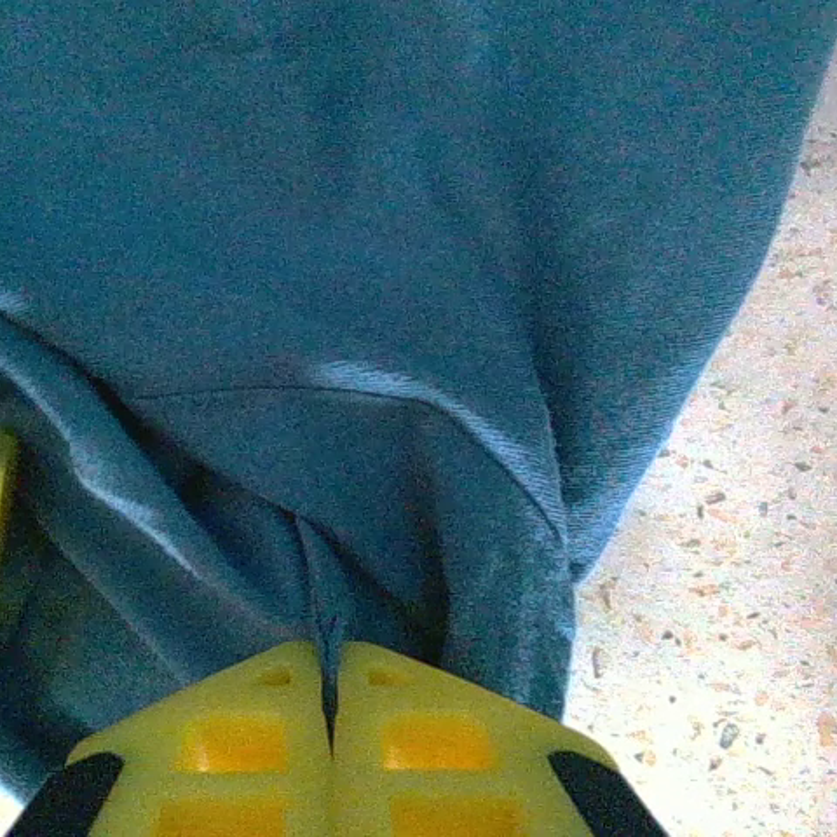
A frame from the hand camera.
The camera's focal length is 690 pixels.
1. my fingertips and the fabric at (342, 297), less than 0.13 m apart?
Yes.
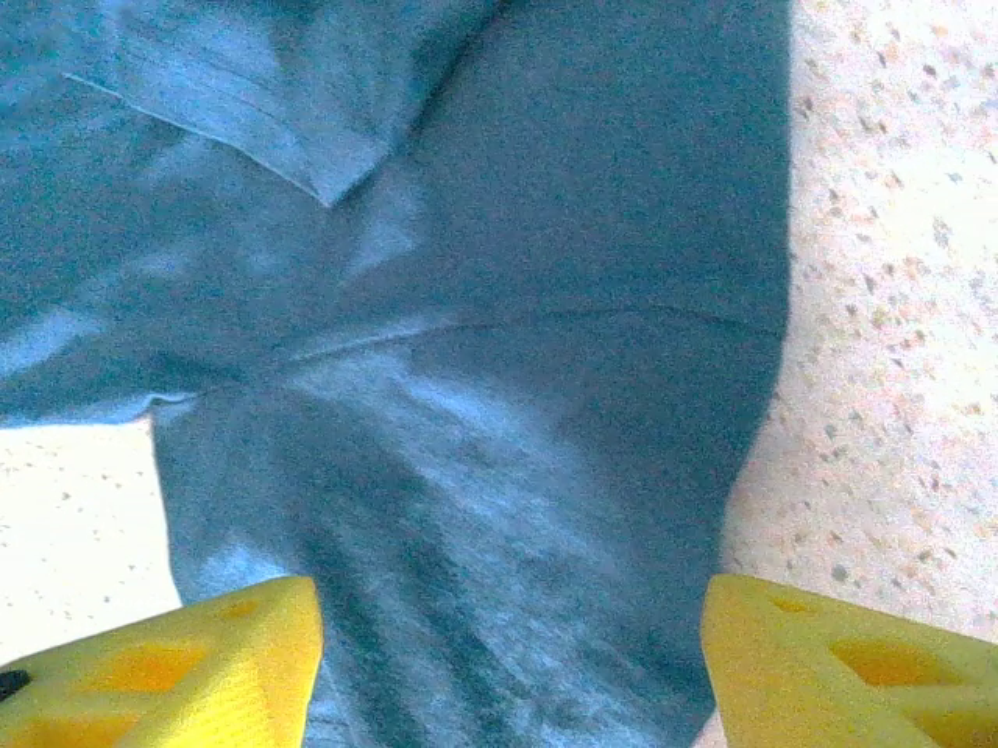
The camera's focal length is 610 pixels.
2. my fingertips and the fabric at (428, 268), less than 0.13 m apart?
Yes.
